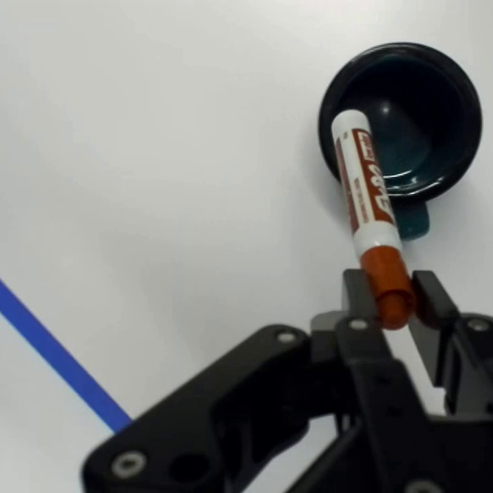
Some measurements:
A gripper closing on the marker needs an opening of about 17 mm.
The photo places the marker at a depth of 213 mm.
